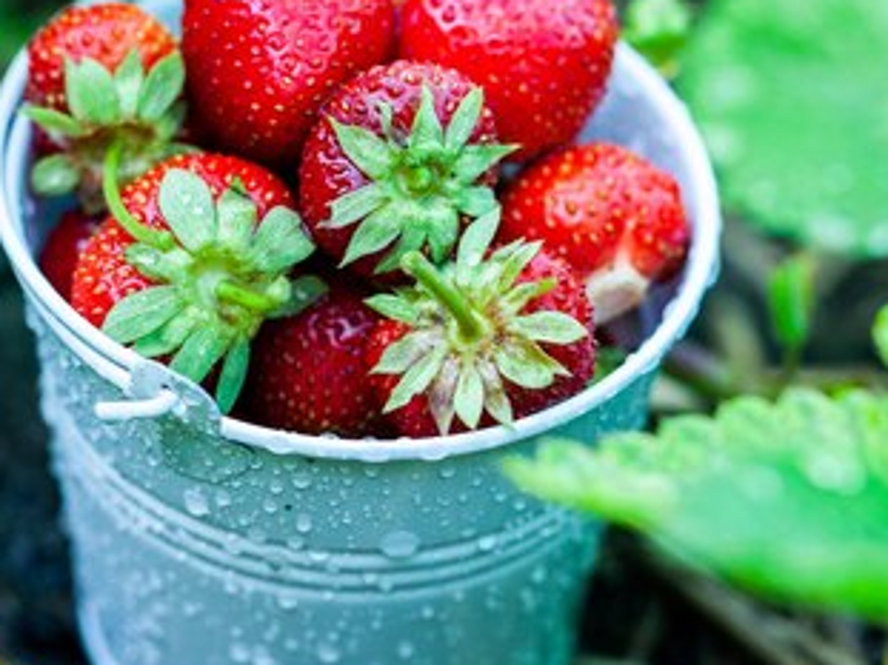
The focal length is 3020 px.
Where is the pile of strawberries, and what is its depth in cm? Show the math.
Location: (346, 181)
Opposite edges: (27, 112), (683, 249)
Span in the image = √((683 − 27)² + (249 − 112)²) = 670 px
Physical span ≈ 7.8 cm
Distance from the camera = focal length × physical span ÷ span in the image = 3020 × 7.8 ÷ 670 = 35.2 cm
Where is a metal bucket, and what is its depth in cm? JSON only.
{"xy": [321, 529], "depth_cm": 34.6}
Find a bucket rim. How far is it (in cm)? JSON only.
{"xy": [298, 443], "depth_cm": 32.9}
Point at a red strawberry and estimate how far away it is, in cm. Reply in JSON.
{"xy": [278, 27], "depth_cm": 35.3}
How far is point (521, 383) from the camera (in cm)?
33.4
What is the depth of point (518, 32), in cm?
35.7
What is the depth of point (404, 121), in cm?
34.4
